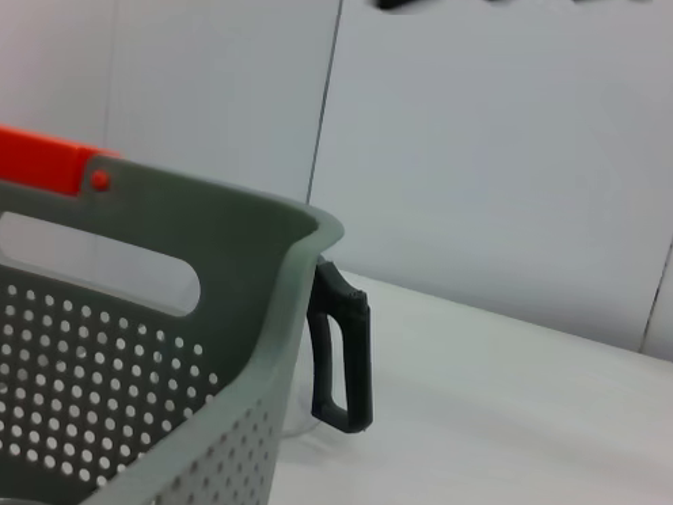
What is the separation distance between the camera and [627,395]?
2.407 ft

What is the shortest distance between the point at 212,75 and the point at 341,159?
0.262m

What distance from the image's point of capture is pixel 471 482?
21.03 inches

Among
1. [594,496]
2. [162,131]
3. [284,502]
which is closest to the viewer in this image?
[284,502]

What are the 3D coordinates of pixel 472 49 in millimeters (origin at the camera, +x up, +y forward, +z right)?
(208, 859, 139)

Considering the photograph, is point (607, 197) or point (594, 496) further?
point (607, 197)

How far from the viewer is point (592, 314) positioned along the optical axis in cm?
88.2

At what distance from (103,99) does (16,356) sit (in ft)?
0.775

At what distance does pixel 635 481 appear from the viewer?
0.581m

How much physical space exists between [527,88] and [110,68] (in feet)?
1.484

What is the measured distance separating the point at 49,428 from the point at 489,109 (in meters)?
0.605

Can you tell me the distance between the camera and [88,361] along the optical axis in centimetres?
38.2

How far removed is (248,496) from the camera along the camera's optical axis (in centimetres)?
29.0

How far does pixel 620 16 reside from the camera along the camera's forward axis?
81.4 cm

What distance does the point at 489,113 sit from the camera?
86.8cm

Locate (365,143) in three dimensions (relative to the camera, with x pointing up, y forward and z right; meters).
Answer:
(0.121, 0.913, 0.032)

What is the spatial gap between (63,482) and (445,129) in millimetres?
599

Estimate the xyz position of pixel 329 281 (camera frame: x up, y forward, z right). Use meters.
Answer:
(-0.018, 0.509, -0.005)

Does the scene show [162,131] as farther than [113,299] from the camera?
Yes

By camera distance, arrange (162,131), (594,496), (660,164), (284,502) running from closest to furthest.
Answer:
1. (284,502)
2. (594,496)
3. (162,131)
4. (660,164)

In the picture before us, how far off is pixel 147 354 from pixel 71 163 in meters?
0.093

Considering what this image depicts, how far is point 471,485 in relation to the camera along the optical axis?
53.2cm

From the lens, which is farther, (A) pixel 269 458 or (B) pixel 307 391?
(B) pixel 307 391
